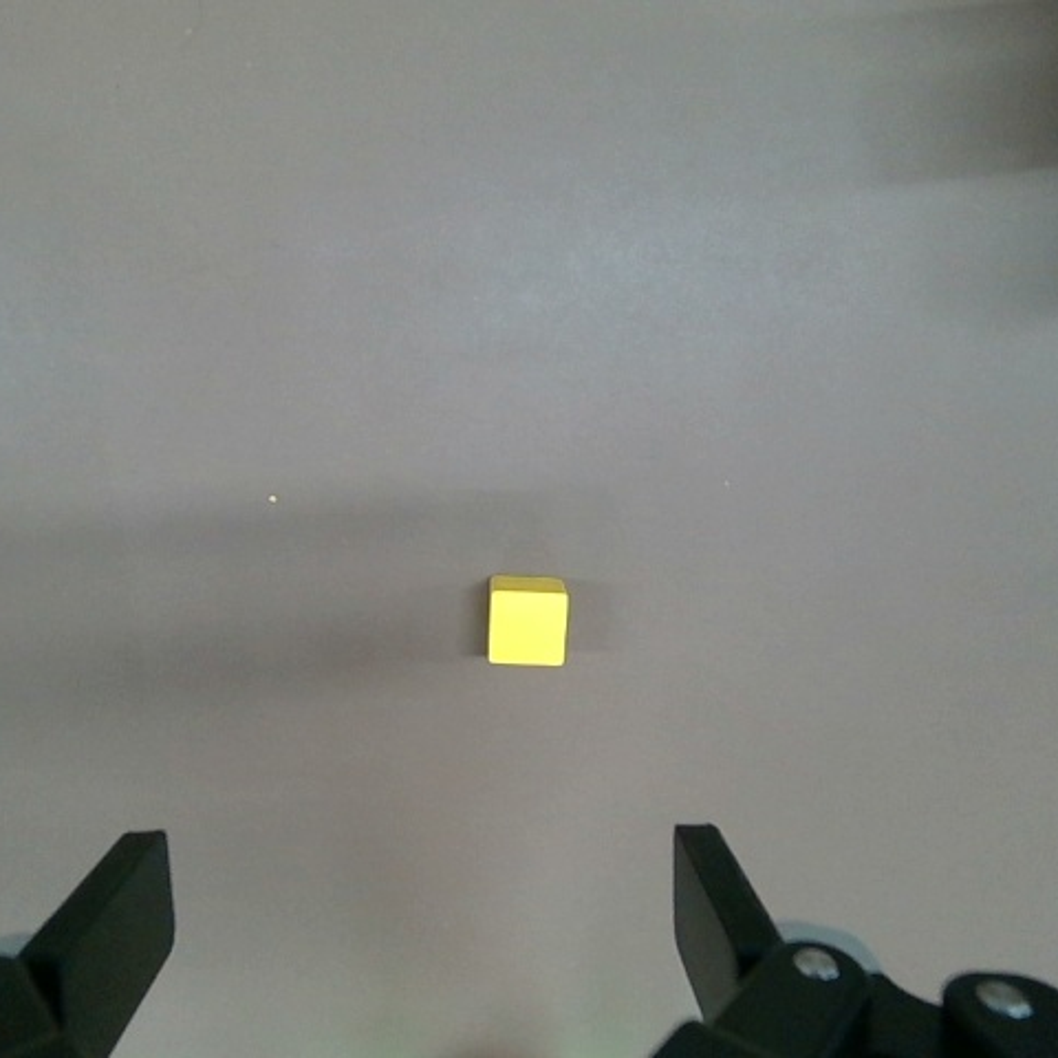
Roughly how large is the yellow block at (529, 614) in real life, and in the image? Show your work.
Physical size ≈ 5.6 cm
Edge pixels: (529, 578), (529, 664)
Size in the image = 664 − 578 = 86 px
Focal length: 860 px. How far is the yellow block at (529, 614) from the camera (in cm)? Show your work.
Distance from the camera = focal length × physical size / size in the image = 860 × 5.6 / 86 = 56.0 cm
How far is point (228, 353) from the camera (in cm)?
56.5
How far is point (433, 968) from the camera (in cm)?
64.8
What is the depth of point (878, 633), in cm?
59.4
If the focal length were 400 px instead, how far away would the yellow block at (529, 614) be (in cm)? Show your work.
Distance from the camera = focal length × physical size / size in the image = 400 × 5.6 / 86 = 26.0 cm
